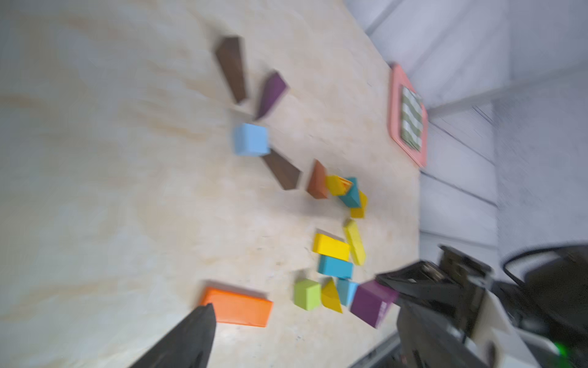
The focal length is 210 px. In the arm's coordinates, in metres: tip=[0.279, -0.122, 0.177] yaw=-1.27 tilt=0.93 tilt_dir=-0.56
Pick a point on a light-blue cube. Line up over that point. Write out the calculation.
Light-blue cube: at (250, 136)
Spot straight below the gripper: (186, 257)
Gap right in the picture: about 0.052 m
Gap up in the picture: about 0.125 m
Picture right, in the arm's axes = (cos(yaw), sin(yaw)) = (cos(-1.27), sin(-1.27)) = (0.296, -0.955)
Picture up, in the arm's axes = (-sin(yaw), cos(yaw)) = (0.955, 0.296)
Move = gap right * picture right + gap up * picture up = 0.052 * (0.296, -0.955) + 0.125 * (0.955, 0.296) = (0.135, -0.013) m
New position = tip + move = (0.279, -0.122) + (0.135, -0.013) = (0.414, -0.135) m
Length of the move = sqrt(0.135^2 + (-0.013)^2) = 0.136 m
Lined up before the move (within 0.02 m)? 0.136 >= 0.02, so no
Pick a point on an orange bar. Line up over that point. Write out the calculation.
Orange bar: at (237, 308)
Spot straight below the gripper: (186, 257)
Gap right in the picture: about 0.051 m
Gap up in the picture: about -0.058 m
Picture right, in the arm's axes = (cos(yaw), sin(yaw)) = (cos(-1.27), sin(-1.27)) = (0.296, -0.955)
Picture up, in the arm's axes = (-sin(yaw), cos(yaw)) = (0.955, 0.296)
Move = gap right * picture right + gap up * picture up = 0.051 * (0.296, -0.955) + (-0.058) * (0.955, 0.296) = (-0.040, -0.066) m
New position = tip + move = (0.279, -0.122) + (-0.040, -0.066) = (0.239, -0.188) m
Length of the move = sqrt((-0.040)^2 + (-0.066)^2) = 0.077 m
Lined up before the move (within 0.02 m)? 0.077 >= 0.02, so no
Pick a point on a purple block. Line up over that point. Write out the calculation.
Purple block: at (374, 298)
Spot straight below the gripper: (186, 257)
Gap right in the picture: about 0.114 m
Gap up in the picture: about -0.029 m
Picture right, in the arm's axes = (cos(yaw), sin(yaw)) = (cos(-1.27), sin(-1.27)) = (0.296, -0.955)
Picture up, in the arm's axes = (-sin(yaw), cos(yaw)) = (0.955, 0.296)
Move = gap right * picture right + gap up * picture up = 0.114 * (0.296, -0.955) + (-0.029) * (0.955, 0.296) = (0.006, -0.117) m
New position = tip + move = (0.279, -0.122) + (0.006, -0.117) = (0.285, -0.239) m
Length of the move = sqrt(0.006^2 + (-0.117)^2) = 0.117 m
Lined up before the move (within 0.02 m)? 0.117 >= 0.02, so no
